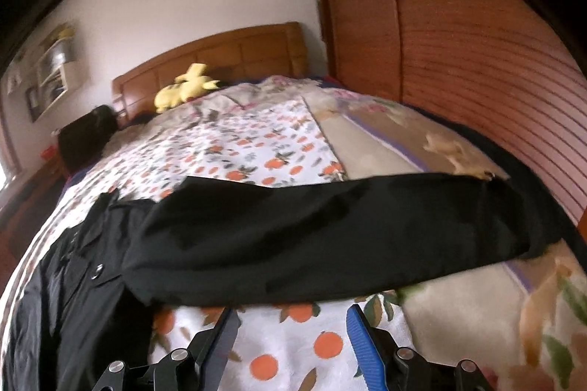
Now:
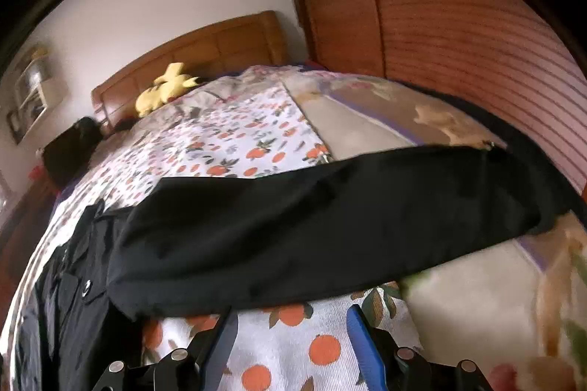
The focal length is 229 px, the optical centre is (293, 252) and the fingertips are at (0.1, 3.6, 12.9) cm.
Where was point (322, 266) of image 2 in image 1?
[332, 271]
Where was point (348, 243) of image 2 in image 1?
[356, 253]
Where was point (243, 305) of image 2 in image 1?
[258, 299]
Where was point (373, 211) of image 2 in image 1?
[380, 227]
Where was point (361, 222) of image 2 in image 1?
[369, 236]
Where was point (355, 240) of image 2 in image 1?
[363, 251]
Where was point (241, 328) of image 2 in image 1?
[252, 321]
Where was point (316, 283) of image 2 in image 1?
[325, 286]
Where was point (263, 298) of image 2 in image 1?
[277, 294]
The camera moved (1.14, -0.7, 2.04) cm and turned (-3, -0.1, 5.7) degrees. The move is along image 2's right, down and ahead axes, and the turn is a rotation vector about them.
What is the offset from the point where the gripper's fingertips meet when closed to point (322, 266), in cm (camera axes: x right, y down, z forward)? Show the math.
In image 1: (332, 271)
Lens distortion: small
Corrected for the turn = (332, 271) rotated by (3, 0.1, -5.7) degrees = (333, 255)
Shift in x = 333 − 322 = 11 px
Pixels from centre = 333 − 293 = 40 px
Depth = (focal length × move right − pixels from centre × move ahead) / shift = (229 × 1.14 − 40 × 2.04) / 11 = (261.06 − 81.6) / 11 = 179.46 / 11 = 16.3 cm
Right of the camera = (x − centre x) × depth / focal length = (322 − 293) × 16.3 / 229 = 2.1 cm
Down from the camera = (y − centre y) × depth / focal length = (266 − 252) × 16.3 / 229 = 1.0 cm
From the fingertips = (right, down, depth) − fingertips = (2.1, 1.0, 16.3) − (0.1, 3.6, 12.9) = (2.0, -2.6, 3.4) cm
Would closing now pinch that exact spot? no
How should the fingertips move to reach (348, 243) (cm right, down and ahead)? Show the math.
In image 1: (356, 253)
Lens distortion: small
Corrected for the turn = (356, 253) rotated by (3, 0.1, -5.7) degrees = (356, 235)
Shift in x = 356 − 348 = 8 px, too small to triangulate
Estimated depth ≈ 16.1 cm
Right of the camera = (x − centre x) × depth / focal length = (348 − 293) × 16.1 / 229 = 3.9 cm
Down from the camera = (y − centre y) × depth / focal length = (243 − 252) × 16.1 / 229 = -0.6 cm
From the fingertips = (right, down, depth) − fingertips = (3.9, -0.6, 16.1) − (0.1, 3.6, 12.9) = (3.8, -4.2, 3.2) cm
Would closing now pinch that exact spot? no
